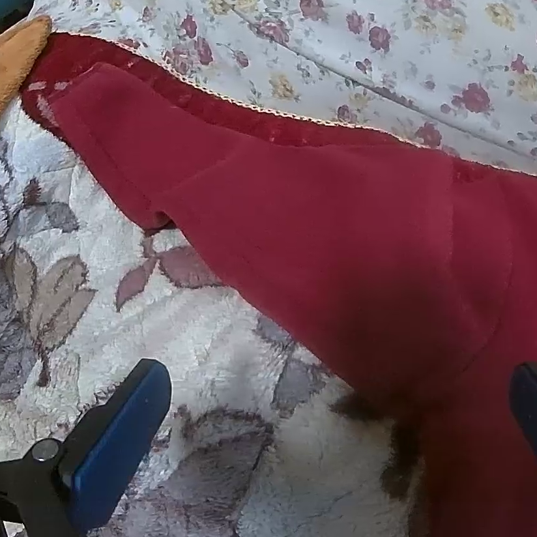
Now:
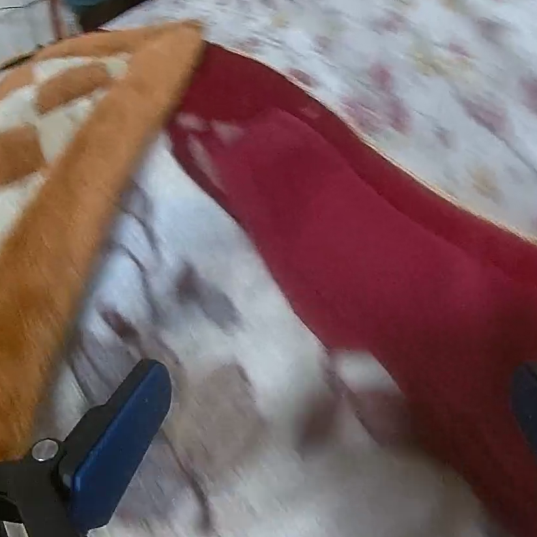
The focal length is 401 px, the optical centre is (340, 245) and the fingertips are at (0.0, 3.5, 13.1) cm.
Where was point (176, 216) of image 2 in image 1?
[25, 150]
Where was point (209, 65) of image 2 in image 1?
[52, 45]
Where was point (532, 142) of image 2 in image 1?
[312, 41]
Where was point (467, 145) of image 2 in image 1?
[260, 59]
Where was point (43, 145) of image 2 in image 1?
out of view
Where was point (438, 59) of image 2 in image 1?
out of view
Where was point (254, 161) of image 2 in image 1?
[80, 101]
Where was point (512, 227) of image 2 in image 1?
[315, 118]
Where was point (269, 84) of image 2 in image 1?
[98, 49]
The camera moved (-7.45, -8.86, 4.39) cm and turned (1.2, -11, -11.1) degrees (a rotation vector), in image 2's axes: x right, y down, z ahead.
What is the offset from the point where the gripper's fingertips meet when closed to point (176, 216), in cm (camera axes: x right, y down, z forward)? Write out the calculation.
Match in image 1: (25, 150)
Lens distortion: too large to triangulate
Depth: about 22.3 cm
Right of the camera: about -9.7 cm
Down from the camera: about -1.7 cm
Offset = (right, down, depth) - fingertips = (-9.7, -1.7, 22.3) - (0.0, 3.5, 13.1) = (-9.7, -5.2, 9.2) cm
Would closing now pinch that exact spot? no
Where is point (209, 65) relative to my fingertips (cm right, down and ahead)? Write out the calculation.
Match in image 1: (52, 45)
Lens distortion: too large to triangulate
Depth: about 28.6 cm
Right of the camera: about -10.5 cm
Down from the camera: about -14.4 cm
Offset = (right, down, depth) - fingertips = (-10.5, -14.4, 28.6) - (0.0, 3.5, 13.1) = (-10.5, -17.9, 15.5) cm
Would closing now pinch that exact spot? no
